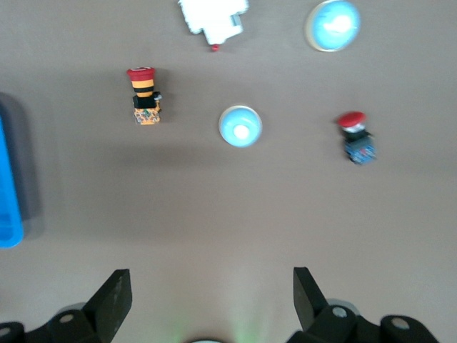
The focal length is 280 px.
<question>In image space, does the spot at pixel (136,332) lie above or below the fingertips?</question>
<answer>In the image, the spot at pixel (136,332) is below the fingertips.</answer>
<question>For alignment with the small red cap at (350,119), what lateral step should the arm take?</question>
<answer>The left/right gap between the gripper fingers and the small red cap at (350,119) measures 7.6 inches right.</answer>
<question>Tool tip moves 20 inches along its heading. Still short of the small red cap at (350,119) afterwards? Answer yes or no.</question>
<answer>No</answer>
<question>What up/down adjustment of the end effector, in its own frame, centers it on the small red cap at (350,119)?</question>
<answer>To line the gripper up with the small red cap at (350,119) in its own frame, it must move 4.3 inches up.</answer>
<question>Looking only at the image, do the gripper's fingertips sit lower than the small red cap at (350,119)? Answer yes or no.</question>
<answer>Yes.</answer>
